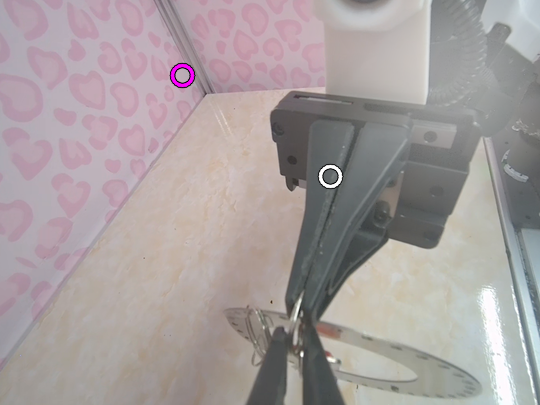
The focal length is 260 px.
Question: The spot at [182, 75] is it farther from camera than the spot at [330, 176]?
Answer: Yes.

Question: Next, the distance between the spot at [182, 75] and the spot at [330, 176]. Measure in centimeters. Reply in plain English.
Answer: Between the spot at [182, 75] and the spot at [330, 176], the distance is 80.5 cm.

